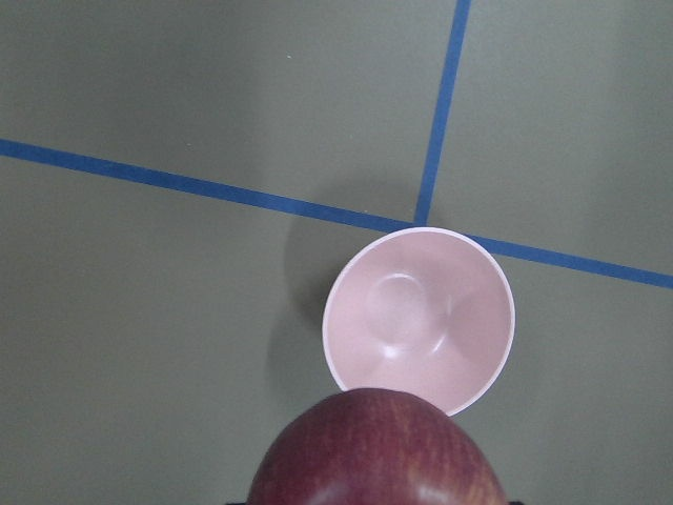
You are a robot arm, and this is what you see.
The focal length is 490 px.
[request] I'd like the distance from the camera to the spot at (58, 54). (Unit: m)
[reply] 0.301 m
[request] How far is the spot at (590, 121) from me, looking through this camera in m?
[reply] 0.360 m
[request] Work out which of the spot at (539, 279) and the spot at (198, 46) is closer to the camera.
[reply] the spot at (198, 46)
